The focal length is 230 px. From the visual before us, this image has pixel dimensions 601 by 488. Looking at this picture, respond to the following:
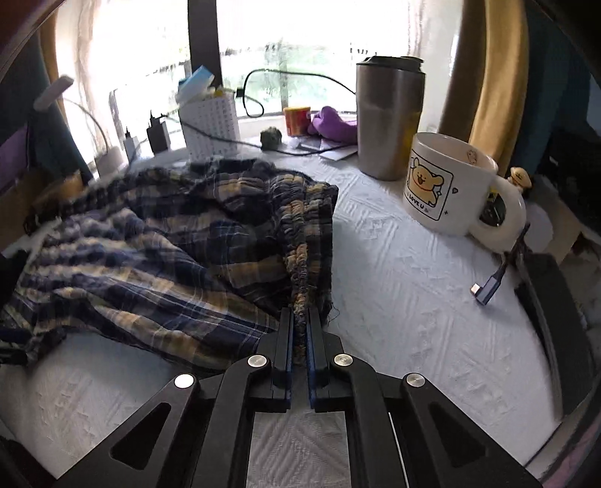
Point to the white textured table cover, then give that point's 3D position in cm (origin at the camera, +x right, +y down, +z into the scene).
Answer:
(406,308), at (8.3, 4.0, 16.1)

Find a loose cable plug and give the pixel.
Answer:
(486, 291)

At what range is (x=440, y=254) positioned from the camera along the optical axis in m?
0.20

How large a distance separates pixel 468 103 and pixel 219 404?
669 millimetres

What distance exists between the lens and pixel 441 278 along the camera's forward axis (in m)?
0.18

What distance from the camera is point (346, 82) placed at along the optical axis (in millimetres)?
1529

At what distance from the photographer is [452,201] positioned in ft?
0.60

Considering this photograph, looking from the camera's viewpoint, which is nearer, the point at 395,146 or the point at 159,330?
the point at 159,330

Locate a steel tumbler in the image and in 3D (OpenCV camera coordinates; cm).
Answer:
(389, 120), at (11.1, -16.3, 22.9)

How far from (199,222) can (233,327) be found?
0.11 meters

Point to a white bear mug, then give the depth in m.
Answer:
(447, 184), 0.175 m

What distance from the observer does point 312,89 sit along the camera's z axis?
158.6 centimetres

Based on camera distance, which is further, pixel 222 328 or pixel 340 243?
pixel 340 243

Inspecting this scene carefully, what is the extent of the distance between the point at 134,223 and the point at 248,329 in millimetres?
184

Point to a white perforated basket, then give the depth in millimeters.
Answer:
(210, 128), 340 millimeters

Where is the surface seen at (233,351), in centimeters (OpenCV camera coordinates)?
(-3.6, 5.5, 12.1)

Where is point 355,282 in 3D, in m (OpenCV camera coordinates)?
(0.047, 0.021, 0.181)

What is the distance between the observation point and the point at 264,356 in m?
0.08

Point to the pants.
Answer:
[180,248]

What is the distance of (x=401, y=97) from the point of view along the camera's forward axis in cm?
20.2

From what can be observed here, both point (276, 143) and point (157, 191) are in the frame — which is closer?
point (157, 191)

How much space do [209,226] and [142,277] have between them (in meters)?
0.07

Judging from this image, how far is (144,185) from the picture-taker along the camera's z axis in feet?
0.83
